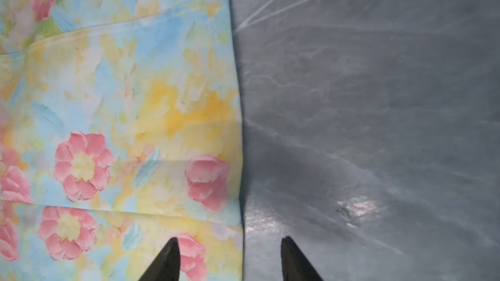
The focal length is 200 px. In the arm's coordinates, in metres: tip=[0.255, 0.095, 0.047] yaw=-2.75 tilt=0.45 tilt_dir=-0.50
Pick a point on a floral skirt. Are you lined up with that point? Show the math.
Floral skirt: at (98, 145)
Where the gripper would land: (243, 210)
Error right in the image ≈ -0.108 m
Error up in the image ≈ 0.036 m
Image right, in the arm's axes = (cos(yaw), sin(yaw)) = (cos(-2.75), sin(-2.75)) = (-0.924, -0.382)
Image up, in the arm's axes = (-sin(yaw), cos(yaw)) = (0.382, -0.924)
Move = error right × image right + error up × image up = -0.108 × (-0.924, -0.382) + 0.036 × (0.382, -0.924) = (0.114, 0.008) m
Target = tip + move = (0.255, 0.095) + (0.114, 0.008) = (0.369, 0.103) m
Length of the move = √(0.114² + 0.008²) = 0.114 m
Lined up (within 0.02 m)? 0.114 ≥ 0.02, so no
